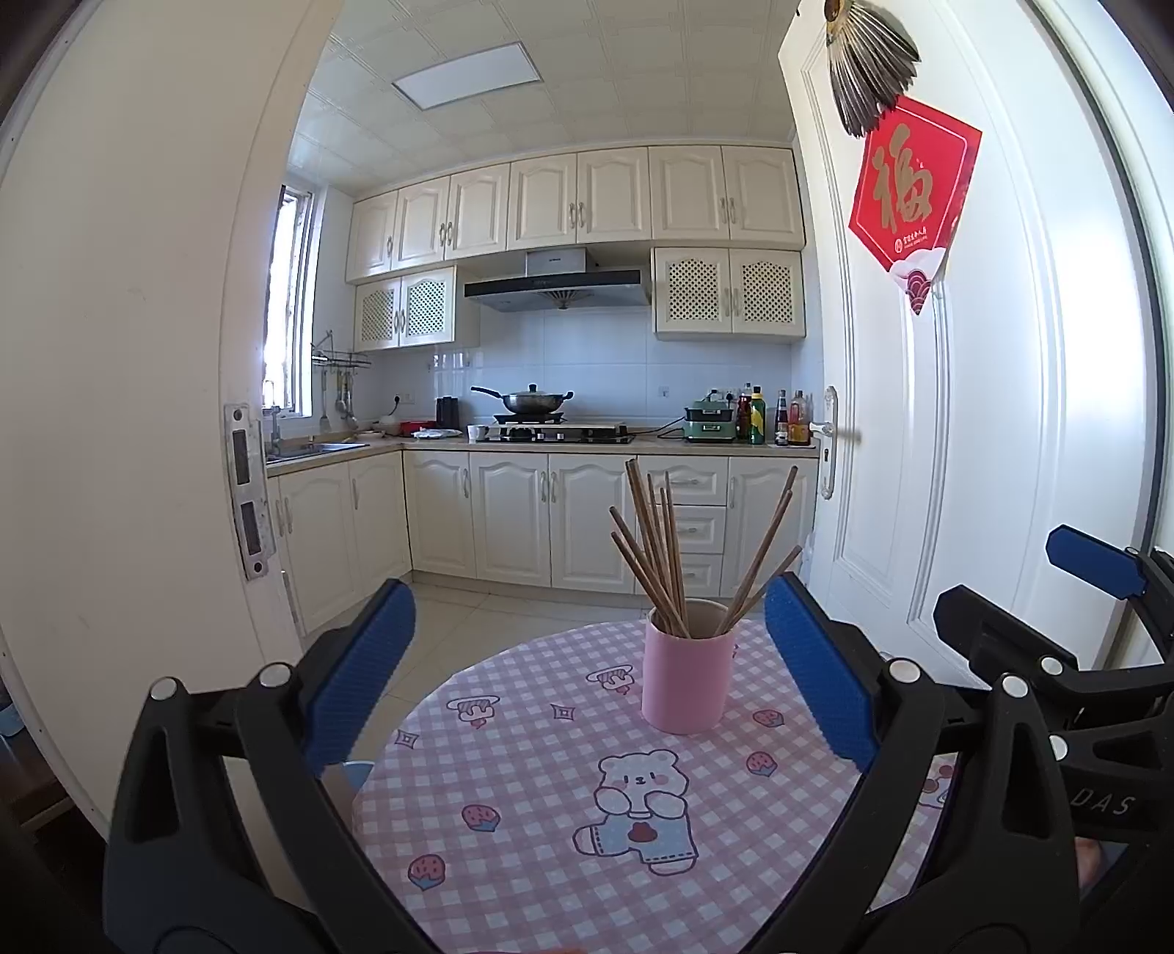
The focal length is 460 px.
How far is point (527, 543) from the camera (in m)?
2.160
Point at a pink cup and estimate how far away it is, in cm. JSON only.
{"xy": [687, 674], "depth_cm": 34.4}
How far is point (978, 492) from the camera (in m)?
0.439
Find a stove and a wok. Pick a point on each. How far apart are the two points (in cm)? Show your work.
Stove: pixel (507, 432), depth ≈ 228.5 cm
Wok: pixel (527, 402), depth ≈ 229.4 cm
Gap in the image plane ≈ 18.5 cm
Depth gap = 229.4 - 228.5 = 0.9 cm
Straight-line distance = √(gap in the image plane² + depth gap²) = √(18.5² + 0.9²) = 18.5 cm
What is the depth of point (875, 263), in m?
0.670
